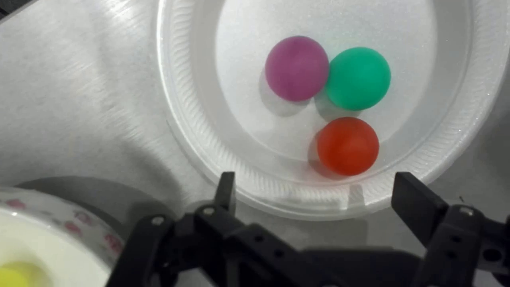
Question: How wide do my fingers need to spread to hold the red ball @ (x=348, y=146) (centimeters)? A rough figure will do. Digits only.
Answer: 4

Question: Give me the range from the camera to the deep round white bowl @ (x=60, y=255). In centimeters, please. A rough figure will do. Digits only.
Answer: 21

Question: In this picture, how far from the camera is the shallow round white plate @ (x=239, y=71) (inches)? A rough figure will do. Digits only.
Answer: 8

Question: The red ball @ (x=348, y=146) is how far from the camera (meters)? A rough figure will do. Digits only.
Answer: 0.18

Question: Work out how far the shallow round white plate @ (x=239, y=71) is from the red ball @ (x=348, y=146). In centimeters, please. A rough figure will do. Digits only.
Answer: 9

